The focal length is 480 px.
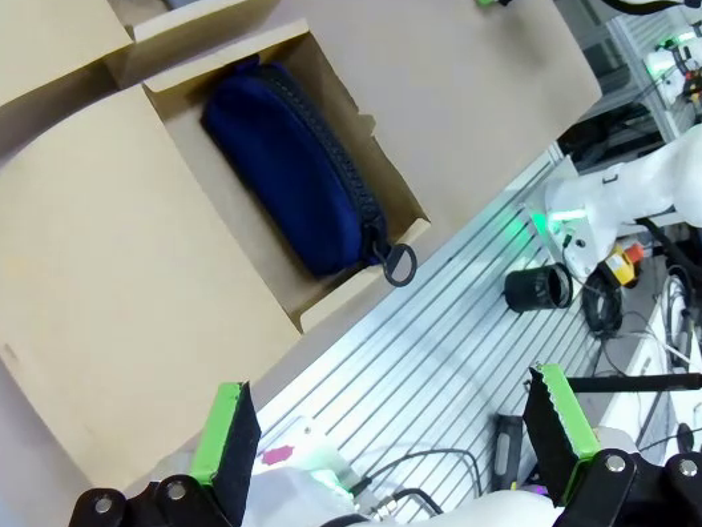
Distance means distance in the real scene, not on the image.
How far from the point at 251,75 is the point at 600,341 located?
3.185 feet

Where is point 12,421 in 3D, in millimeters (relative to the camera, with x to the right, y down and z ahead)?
(-291, 134, 327)

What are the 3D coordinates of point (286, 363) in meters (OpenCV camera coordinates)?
(-0.065, 0.100, 0.473)

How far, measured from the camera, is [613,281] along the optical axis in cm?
101.6

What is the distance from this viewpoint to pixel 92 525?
81 mm

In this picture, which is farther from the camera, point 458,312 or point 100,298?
point 458,312

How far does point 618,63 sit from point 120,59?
3242 mm

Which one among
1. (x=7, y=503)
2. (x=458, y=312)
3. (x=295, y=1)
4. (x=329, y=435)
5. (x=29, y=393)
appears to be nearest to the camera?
(x=29, y=393)

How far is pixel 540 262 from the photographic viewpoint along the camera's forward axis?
3.030 ft

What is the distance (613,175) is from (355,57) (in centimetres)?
56.6

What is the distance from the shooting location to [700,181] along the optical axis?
0.645 m

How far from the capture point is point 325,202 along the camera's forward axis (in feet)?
1.417

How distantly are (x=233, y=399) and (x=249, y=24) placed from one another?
0.460 metres

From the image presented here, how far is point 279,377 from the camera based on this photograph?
0.470 metres

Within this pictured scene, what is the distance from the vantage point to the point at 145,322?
1.060 feet

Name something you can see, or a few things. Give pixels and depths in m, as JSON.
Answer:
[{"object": "navy pouch", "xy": [302, 171], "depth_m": 0.430}]

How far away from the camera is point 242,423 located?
0.409ft

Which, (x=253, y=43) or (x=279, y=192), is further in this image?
(x=279, y=192)
